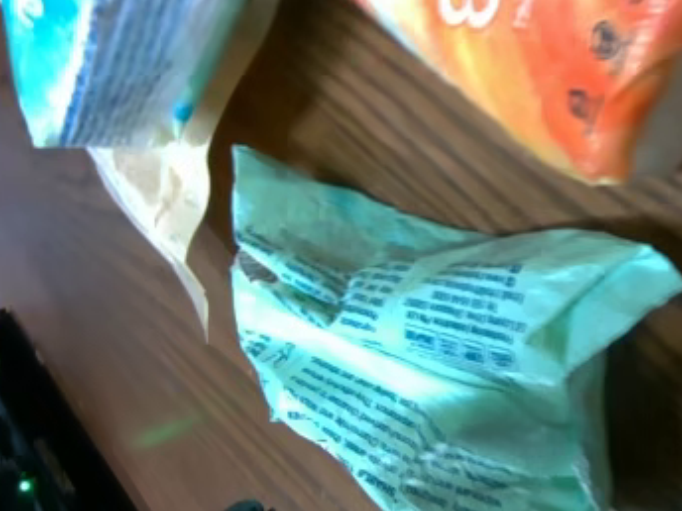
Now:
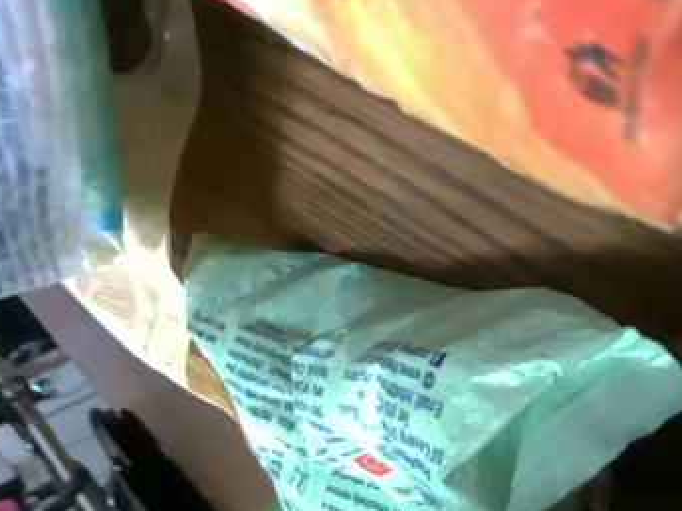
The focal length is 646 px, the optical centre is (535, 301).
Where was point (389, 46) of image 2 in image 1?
[470, 59]
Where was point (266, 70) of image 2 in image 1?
[324, 41]
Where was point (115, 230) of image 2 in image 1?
[182, 121]
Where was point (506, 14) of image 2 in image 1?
[541, 63]
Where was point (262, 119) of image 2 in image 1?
[306, 75]
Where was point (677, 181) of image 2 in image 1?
[601, 161]
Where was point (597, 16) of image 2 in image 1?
[584, 77]
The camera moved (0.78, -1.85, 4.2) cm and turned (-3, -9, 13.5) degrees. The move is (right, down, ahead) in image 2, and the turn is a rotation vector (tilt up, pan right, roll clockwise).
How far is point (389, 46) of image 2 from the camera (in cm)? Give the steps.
In image 1: (470, 59)
Lens distortion: small
Corrected for the turn = (470, 59) rotated by (3, 9, -13.5) degrees = (511, 33)
Shift in x = 511 - 389 = 122 px
Pixels from centre = 511 - 535 = -24 px
Depth = (focal length * move right - pixels from centre * move ahead) / shift = (646 * 0.78 - (-24) * 4.2) / 122 = (503.88 - (-100.8)) / 122 = 604.68 / 122 = 5.0 cm
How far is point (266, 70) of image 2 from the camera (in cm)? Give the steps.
In image 1: (324, 41)
Lens distortion: small
Corrected for the turn = (324, 41) rotated by (3, 9, -13.5) degrees = (371, 58)
Shift in x = 371 - 266 = 105 px
Pixels from centre = 371 - 535 = -164 px
Depth = (focal length * move right - pixels from centre * move ahead) / shift = (646 * 0.78 - (-164) * 4.2) / 105 = (503.88 - (-688.8)) / 105 = 1192.68 / 105 = 11.4 cm
